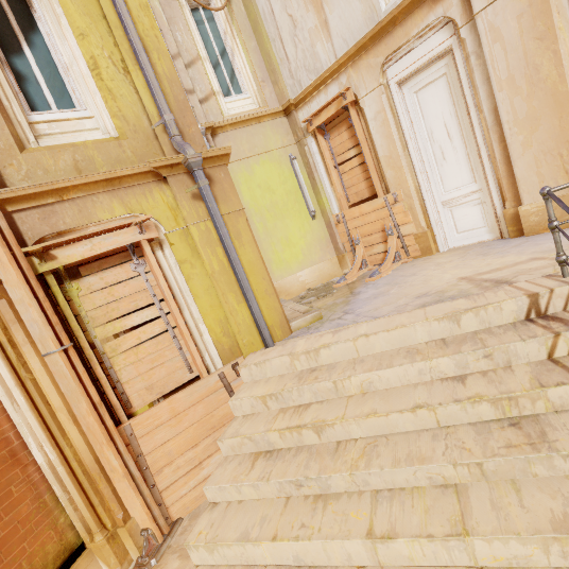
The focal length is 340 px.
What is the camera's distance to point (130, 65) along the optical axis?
16.4ft

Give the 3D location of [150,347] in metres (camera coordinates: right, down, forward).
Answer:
(-1.89, 0.91, 4.88)

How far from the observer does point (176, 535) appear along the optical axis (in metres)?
4.40

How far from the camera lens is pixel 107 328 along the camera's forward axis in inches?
182

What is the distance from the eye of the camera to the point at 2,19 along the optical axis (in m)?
4.80

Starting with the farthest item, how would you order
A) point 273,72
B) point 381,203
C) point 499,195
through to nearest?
1. point 273,72
2. point 381,203
3. point 499,195

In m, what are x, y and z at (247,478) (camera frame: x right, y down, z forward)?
(-0.37, 1.99, 3.42)

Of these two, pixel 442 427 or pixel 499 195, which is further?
pixel 499 195

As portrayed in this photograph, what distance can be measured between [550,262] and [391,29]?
5362 mm

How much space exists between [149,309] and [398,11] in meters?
6.88

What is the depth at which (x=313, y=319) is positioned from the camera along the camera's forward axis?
5.97 m

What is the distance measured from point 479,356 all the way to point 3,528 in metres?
5.10

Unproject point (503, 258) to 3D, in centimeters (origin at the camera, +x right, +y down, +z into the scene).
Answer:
(354, -41, 534)

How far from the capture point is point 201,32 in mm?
9240

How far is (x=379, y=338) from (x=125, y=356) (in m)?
3.39

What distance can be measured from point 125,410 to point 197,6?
998 centimetres

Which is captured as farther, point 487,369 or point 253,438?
point 253,438

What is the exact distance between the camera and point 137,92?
5169mm

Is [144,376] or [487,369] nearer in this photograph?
[487,369]

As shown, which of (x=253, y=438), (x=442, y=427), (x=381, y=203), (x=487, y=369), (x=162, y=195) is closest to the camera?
(x=442, y=427)

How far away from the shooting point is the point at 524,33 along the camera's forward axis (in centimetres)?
522

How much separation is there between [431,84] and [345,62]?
6.49 ft

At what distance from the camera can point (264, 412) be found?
4.18 meters
